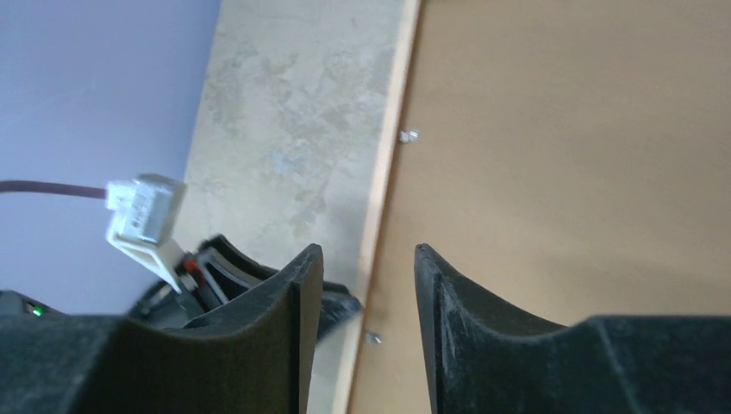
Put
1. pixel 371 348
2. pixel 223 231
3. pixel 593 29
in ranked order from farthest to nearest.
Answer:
1. pixel 223 231
2. pixel 371 348
3. pixel 593 29

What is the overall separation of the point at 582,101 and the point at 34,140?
598 millimetres

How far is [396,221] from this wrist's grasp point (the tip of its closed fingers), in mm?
168

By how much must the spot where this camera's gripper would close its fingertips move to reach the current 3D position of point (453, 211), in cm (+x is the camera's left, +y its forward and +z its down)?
(-6.4, 13.7, -1.6)

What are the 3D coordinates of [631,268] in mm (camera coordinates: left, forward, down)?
(-152, 217, 32)

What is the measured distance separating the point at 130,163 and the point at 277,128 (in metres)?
0.27

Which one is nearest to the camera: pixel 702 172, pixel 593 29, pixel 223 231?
pixel 702 172

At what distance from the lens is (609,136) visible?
229 mm

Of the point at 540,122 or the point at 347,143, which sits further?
the point at 347,143

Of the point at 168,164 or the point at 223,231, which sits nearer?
the point at 223,231

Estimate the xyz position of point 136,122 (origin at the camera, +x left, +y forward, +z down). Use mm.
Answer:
(339, 532, -130)

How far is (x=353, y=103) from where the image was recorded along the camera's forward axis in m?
0.36

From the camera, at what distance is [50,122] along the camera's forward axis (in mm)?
466

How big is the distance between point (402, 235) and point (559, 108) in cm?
14.8

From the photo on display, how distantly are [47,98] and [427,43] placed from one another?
471 millimetres

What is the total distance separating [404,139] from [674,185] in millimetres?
183

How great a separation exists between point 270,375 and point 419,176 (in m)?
0.24

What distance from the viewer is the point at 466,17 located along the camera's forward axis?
29.2 centimetres

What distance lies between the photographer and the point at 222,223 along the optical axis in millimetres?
493

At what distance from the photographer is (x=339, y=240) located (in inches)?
14.25

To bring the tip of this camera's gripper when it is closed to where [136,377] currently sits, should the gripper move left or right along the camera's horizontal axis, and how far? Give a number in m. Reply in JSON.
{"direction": "left", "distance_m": 0.025}

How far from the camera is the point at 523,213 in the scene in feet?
0.84

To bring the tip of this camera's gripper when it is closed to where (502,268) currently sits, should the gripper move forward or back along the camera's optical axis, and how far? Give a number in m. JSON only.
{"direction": "forward", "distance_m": 0.112}

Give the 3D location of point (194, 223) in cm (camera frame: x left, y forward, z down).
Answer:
(25.9, 54.2, 1.5)

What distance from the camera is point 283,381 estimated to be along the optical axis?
94 mm

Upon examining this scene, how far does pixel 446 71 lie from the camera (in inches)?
11.87

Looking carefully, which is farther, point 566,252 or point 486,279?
point 486,279
